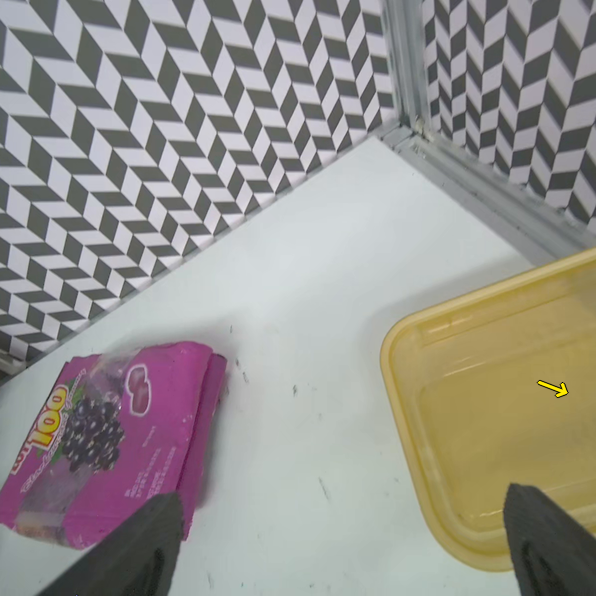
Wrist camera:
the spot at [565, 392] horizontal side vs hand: Right
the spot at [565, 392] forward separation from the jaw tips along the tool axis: 11 centimetres
